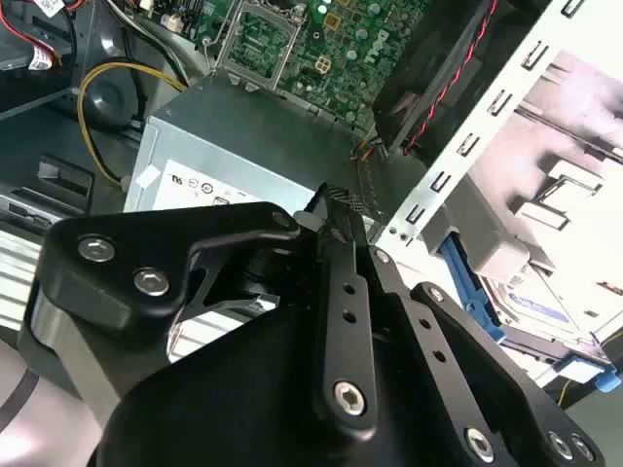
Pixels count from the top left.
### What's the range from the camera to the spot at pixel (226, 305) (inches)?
I'd estimate 4.1 in.

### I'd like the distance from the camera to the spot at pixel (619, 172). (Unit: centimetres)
35.7 cm or so.

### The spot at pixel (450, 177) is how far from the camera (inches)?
7.6 in or so.

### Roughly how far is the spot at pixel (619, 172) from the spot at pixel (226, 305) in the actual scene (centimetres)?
That's roughly 40.9 cm.

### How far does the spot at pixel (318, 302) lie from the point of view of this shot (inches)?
Somewhere near 3.4 in.

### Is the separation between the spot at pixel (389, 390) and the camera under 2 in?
No

